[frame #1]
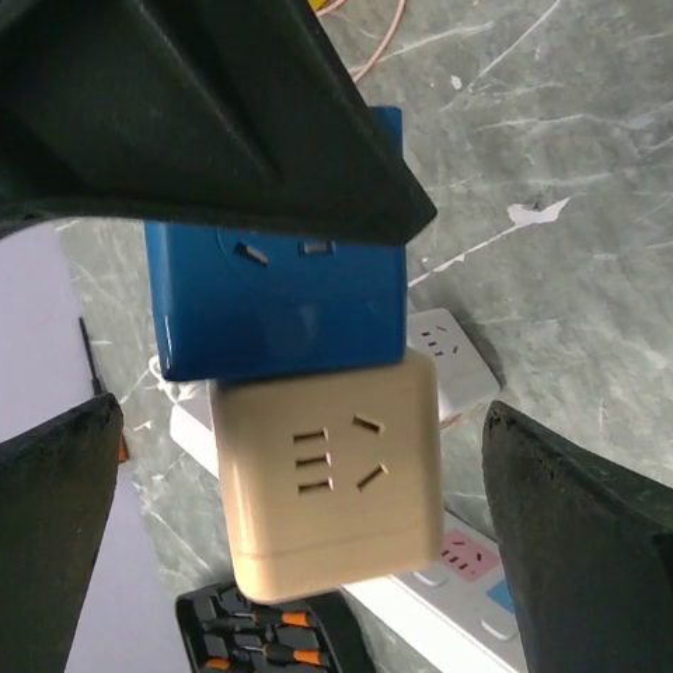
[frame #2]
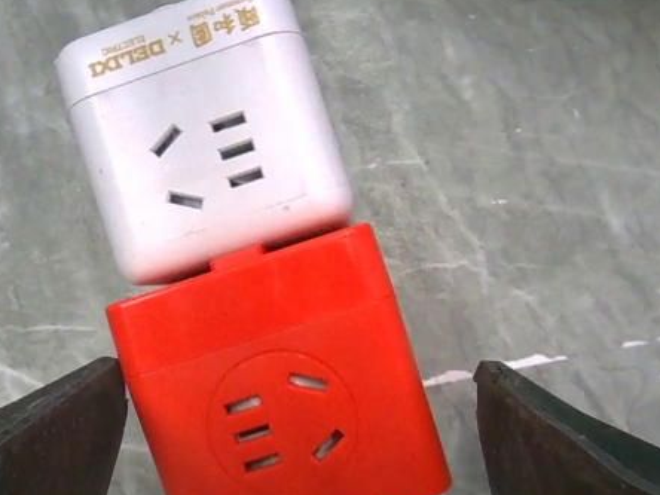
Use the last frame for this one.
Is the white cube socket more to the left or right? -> left
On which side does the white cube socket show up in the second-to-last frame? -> right
